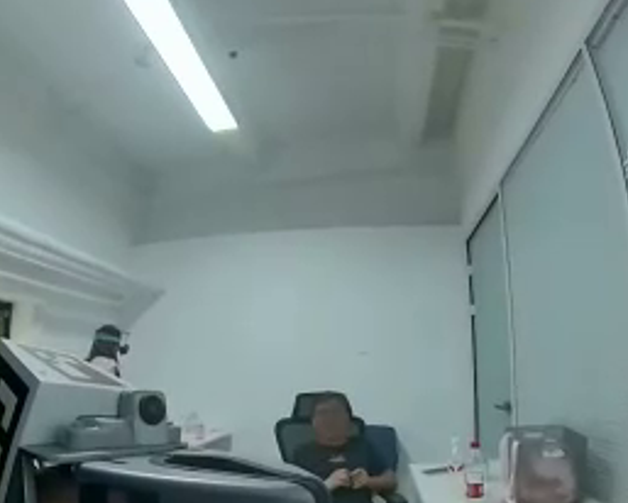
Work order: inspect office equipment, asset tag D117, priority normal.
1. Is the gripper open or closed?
Can't tell; no gripper jaws are clearly visible
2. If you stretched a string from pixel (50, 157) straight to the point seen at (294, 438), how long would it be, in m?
2.68
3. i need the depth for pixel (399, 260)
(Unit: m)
3.04
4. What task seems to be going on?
No clear task is visible; a person is just sitting at the back of the room.
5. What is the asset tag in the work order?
The asset tag is D117.
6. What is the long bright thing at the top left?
A ceiling light
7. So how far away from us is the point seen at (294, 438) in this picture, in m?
1.81
